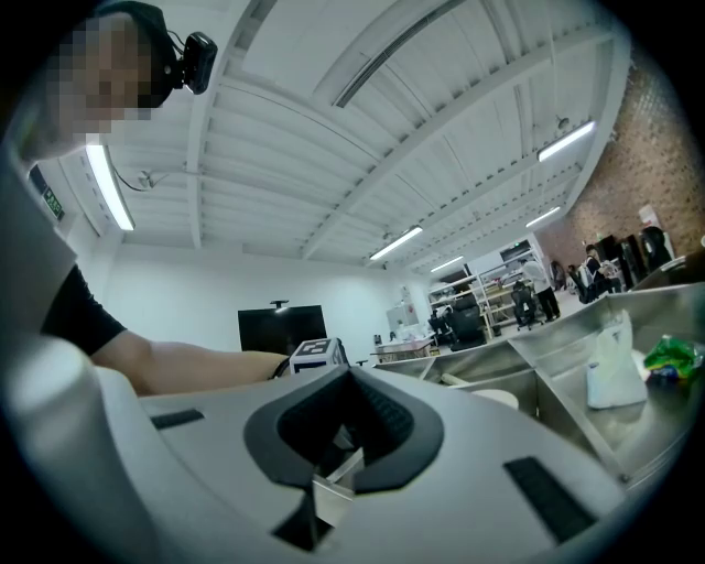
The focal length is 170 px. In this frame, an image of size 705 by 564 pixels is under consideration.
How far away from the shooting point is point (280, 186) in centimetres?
178.0

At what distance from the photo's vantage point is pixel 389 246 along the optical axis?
9.533 feet

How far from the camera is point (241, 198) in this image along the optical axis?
1775 millimetres

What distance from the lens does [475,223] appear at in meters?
3.644

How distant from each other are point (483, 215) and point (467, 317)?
2.736 meters

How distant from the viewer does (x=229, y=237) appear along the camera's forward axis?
92.95 inches

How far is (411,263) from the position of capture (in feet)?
15.607

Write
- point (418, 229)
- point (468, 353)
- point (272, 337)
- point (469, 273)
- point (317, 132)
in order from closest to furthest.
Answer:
point (468, 353)
point (317, 132)
point (272, 337)
point (418, 229)
point (469, 273)

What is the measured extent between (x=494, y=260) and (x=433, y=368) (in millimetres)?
5750

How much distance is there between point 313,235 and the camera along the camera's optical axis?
2913 millimetres

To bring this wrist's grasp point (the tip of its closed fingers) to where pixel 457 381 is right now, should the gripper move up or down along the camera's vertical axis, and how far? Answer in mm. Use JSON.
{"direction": "down", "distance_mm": 201}

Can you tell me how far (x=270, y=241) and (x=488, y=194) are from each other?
14.461ft

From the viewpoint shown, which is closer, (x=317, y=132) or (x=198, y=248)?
(x=317, y=132)

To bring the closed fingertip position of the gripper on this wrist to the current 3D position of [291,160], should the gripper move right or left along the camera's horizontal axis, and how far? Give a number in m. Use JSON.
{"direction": "left", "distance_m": 0.656}

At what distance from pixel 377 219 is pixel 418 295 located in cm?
310.4

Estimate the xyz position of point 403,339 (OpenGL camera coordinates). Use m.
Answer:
(0.987, -1.158, -3.074)

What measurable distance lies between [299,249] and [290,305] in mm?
1176

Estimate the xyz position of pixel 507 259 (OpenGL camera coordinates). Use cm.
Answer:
(468.8, 64.6, -397.6)

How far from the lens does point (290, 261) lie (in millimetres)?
3069

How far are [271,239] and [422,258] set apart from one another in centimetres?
385.7

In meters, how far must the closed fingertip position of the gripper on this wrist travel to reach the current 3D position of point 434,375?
0.441

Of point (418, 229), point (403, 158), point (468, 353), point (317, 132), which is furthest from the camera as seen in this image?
point (418, 229)

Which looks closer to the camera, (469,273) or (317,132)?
(317,132)

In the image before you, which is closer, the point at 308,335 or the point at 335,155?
the point at 335,155

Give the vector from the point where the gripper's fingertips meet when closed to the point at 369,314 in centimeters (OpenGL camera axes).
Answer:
(37.8, -71.5, -359.6)

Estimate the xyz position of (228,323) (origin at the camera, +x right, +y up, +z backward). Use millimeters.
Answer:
(-1858, -638, -2106)

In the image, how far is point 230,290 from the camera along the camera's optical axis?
2284 mm
